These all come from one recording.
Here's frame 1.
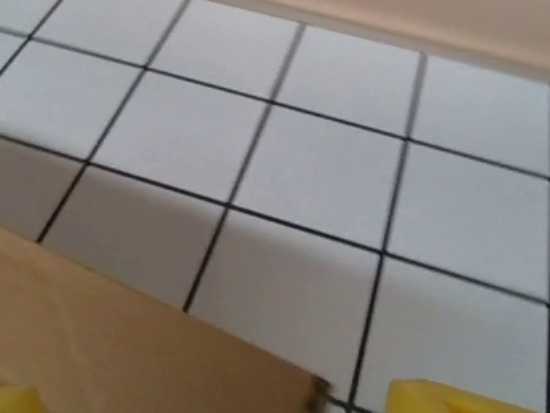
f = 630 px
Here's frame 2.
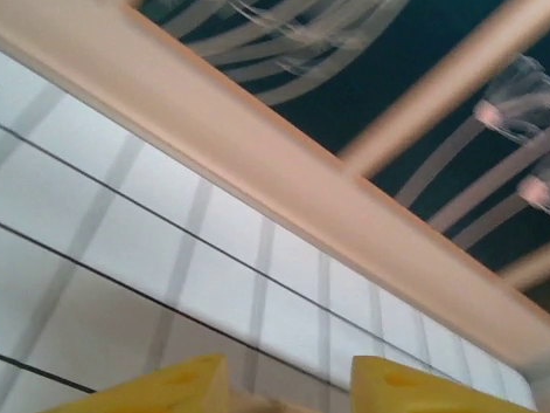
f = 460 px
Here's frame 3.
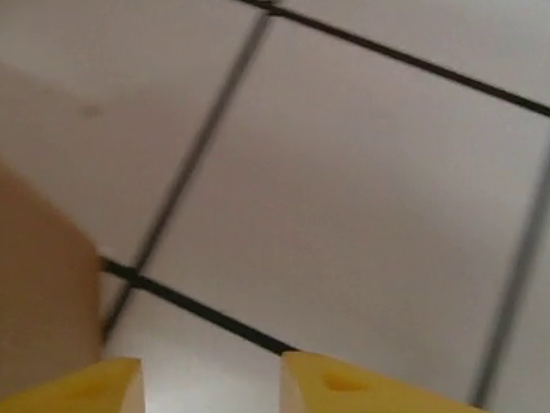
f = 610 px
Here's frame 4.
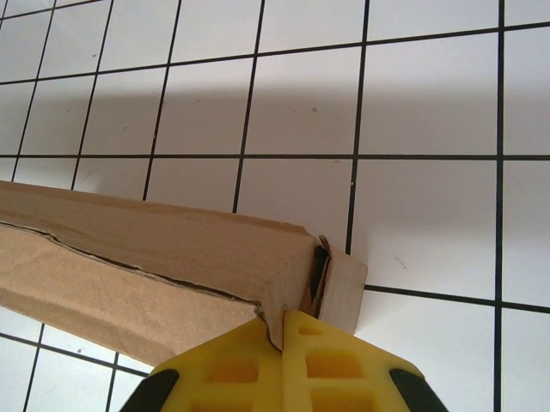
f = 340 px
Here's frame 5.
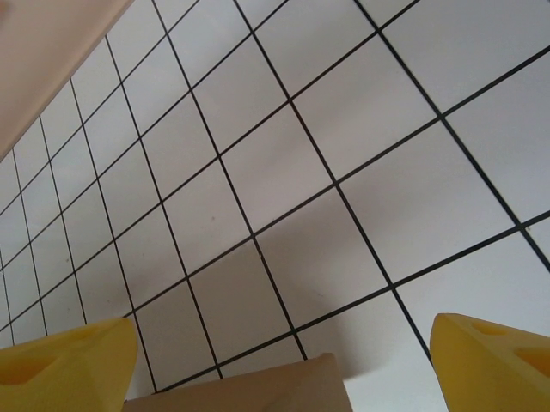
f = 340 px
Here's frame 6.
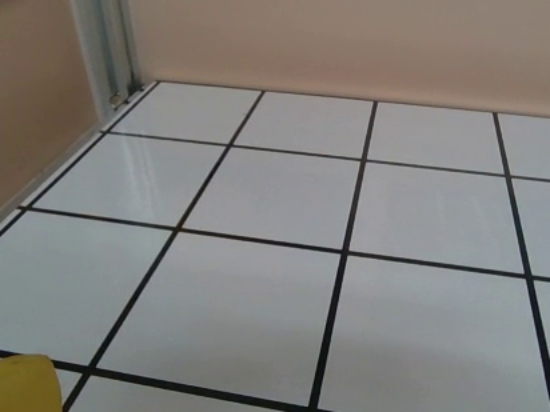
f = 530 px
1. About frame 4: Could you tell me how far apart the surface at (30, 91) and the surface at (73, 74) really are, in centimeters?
7.1 centimeters
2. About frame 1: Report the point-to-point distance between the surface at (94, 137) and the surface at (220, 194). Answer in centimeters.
9.8 centimeters
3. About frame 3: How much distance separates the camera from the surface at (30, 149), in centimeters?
18.3 centimeters
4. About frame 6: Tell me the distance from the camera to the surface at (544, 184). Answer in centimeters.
34.3 centimeters
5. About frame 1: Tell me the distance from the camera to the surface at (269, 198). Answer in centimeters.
41.0 centimeters
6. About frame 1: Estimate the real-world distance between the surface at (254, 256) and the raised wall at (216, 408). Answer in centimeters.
21.8 centimeters
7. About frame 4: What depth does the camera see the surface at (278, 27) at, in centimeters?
31.6 centimeters
